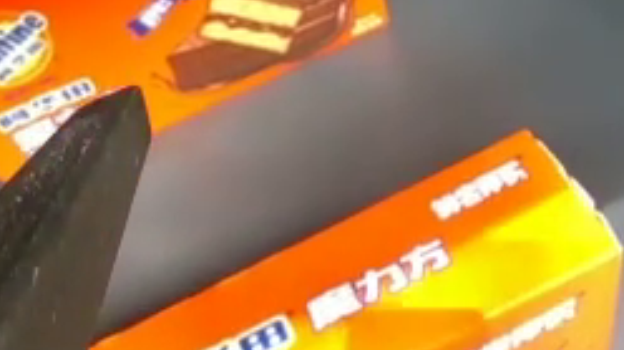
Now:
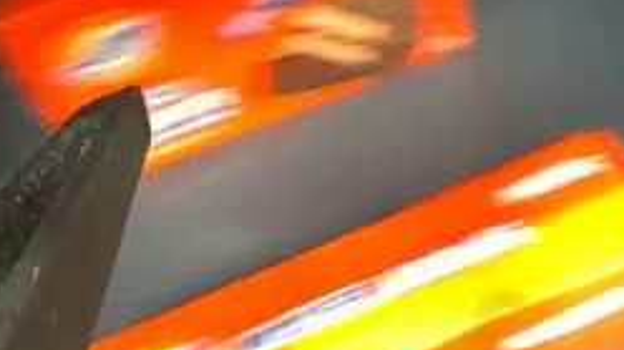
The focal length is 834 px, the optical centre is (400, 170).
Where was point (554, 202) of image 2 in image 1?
[490, 213]
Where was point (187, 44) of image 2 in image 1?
[86, 39]
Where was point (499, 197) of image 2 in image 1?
[434, 208]
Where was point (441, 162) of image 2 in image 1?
[376, 149]
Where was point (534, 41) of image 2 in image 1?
[470, 13]
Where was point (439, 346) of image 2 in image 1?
out of view
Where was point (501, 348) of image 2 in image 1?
out of view
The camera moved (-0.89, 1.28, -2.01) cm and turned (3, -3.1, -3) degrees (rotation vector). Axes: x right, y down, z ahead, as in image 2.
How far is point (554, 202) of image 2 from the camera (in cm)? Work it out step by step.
In image 1: (490, 213)
Lens distortion: small
With the camera's turn undone = (490, 213) rotated by (-3, 3.1, 3) degrees = (533, 263)
Disparity in y = 263 − 202 = 61 px
Pixels from centre = 263 − 170 = 93 px
Depth = (focal length × move down − pixels from centre × move ahead) / disparity = (834 × 1.28 − 93 × (-2.01)) / 61 = (1067.52 − (-186.93)) / 61 = 1254.45 / 61 = 20.6 cm
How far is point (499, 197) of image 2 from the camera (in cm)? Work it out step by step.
In image 1: (434, 208)
Lens distortion: small
With the camera's turn undone = (434, 208) rotated by (-3, 3.1, 3) degrees = (476, 255)
Disparity in y = 255 − 197 = 58 px
Pixels from centre = 255 − 170 = 85 px
Depth = (focal length × move down − pixels from centre × move ahead) / disparity = (834 × 1.28 − 85 × (-2.01)) / 58 = (1067.52 − (-170.85)) / 58 = 1238.37 / 58 = 21.4 cm
